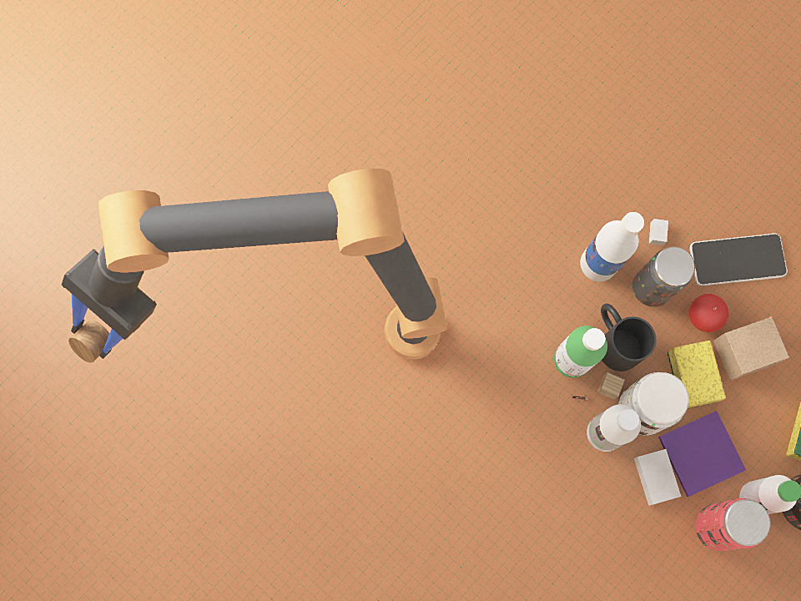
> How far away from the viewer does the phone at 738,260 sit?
2.02 m
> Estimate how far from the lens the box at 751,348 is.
1.93 m
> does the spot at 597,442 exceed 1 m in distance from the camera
yes
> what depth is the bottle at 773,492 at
1.82 m
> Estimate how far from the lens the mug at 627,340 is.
1.98 m
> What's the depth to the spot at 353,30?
2.07 m
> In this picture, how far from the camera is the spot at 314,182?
2.01 m
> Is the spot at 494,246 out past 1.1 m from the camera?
yes
